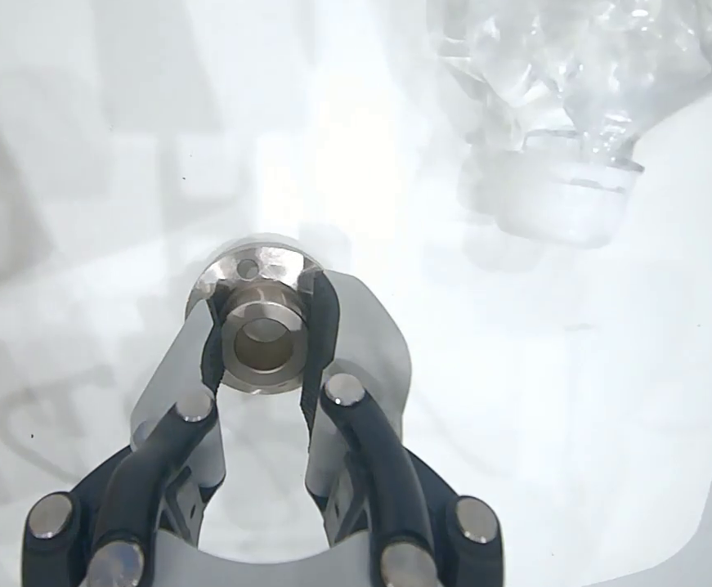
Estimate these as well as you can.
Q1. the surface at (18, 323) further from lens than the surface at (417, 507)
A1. Yes

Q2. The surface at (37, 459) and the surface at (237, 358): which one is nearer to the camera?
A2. The surface at (237, 358)

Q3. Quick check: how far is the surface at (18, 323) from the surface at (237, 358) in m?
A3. Around 0.099 m

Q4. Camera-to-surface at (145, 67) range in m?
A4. Around 0.116 m

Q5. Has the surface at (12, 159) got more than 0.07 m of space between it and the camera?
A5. Yes

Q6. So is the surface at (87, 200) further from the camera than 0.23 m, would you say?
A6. No

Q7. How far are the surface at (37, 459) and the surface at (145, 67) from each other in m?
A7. Around 0.175 m

